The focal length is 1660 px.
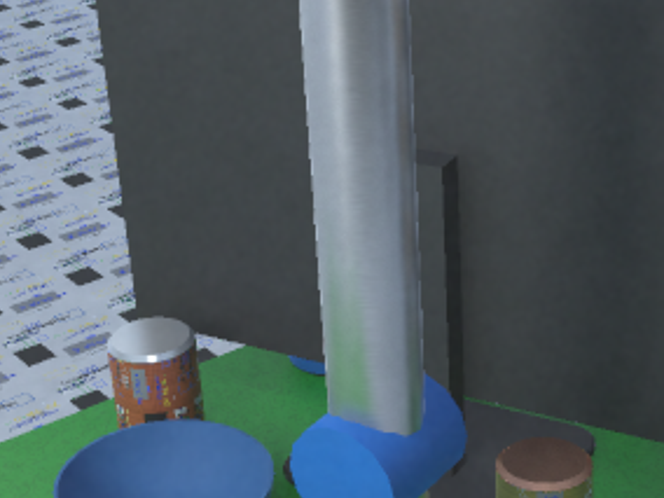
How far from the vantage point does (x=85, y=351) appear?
9.489ft

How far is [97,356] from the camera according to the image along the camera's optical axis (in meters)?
2.87

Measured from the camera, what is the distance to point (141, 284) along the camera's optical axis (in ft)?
4.77

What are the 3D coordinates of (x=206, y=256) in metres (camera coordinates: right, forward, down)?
(-0.106, 1.402, 0.006)

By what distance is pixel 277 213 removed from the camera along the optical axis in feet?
4.41

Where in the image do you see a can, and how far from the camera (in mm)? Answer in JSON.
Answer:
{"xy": [155, 372], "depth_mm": 1340}

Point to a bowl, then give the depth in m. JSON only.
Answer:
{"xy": [164, 494], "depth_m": 1.329}

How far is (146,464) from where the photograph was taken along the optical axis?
1.33 metres

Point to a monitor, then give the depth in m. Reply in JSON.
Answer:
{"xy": [543, 178], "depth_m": 1.206}

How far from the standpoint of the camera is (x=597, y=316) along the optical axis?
123.1 cm

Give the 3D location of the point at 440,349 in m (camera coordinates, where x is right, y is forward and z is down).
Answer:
(0.083, 1.283, 0.078)

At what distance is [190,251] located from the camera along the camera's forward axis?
1.41 metres

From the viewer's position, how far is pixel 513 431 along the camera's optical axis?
1.39 meters
